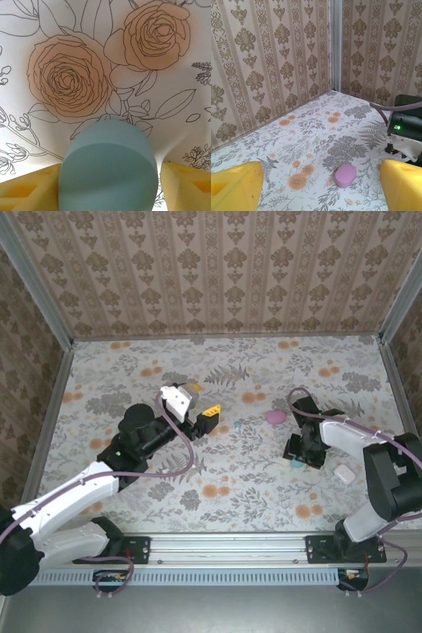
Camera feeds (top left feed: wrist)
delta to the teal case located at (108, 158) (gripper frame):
0.003m left, 0.021m up, 0.014m back
